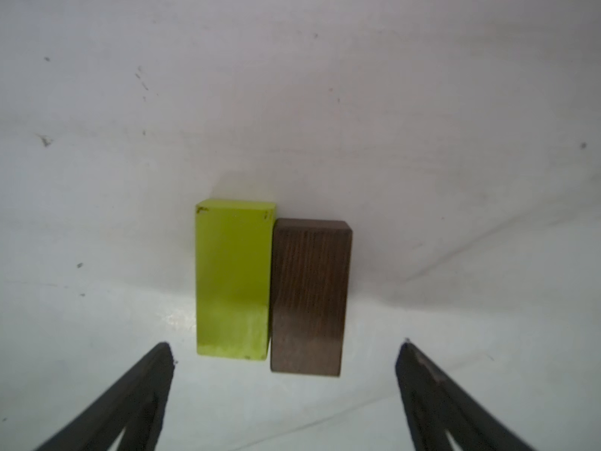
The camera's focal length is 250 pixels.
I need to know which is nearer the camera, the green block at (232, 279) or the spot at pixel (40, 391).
the green block at (232, 279)
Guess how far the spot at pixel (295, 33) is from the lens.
9.2 centimetres
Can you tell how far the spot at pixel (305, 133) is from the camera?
10.0 centimetres
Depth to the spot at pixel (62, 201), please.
10.4 centimetres
